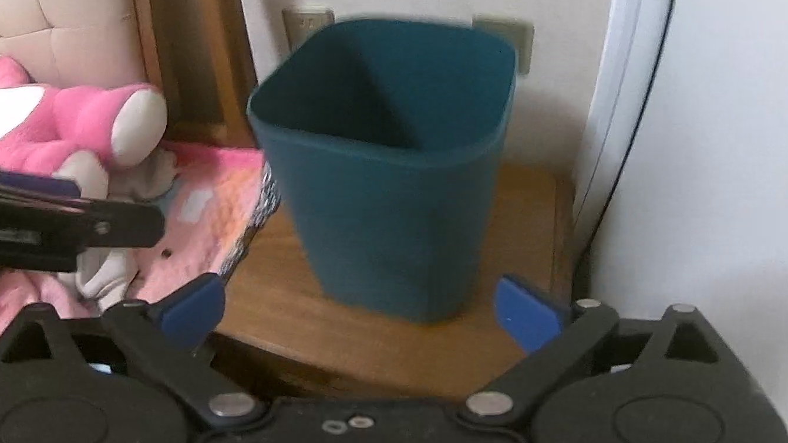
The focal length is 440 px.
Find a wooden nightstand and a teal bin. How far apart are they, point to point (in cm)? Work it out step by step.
Wooden nightstand: at (524, 222), depth ≈ 59.4 cm
Teal bin: at (389, 163), depth ≈ 32.4 cm
Gap across the image ≈ 23.4 cm
Depth gap = 59.4 − 32.4 = 27.0 cm
Total distance = √(gap across the image² + depth gap²) = √(23.4² + 27.0²) = 35.7 cm
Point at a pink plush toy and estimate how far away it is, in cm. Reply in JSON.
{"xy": [37, 123], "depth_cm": 57.7}
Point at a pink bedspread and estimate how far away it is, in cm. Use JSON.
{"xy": [212, 217], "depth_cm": 65.5}
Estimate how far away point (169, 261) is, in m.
0.60
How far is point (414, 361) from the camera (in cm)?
48.3
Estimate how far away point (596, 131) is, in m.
0.55
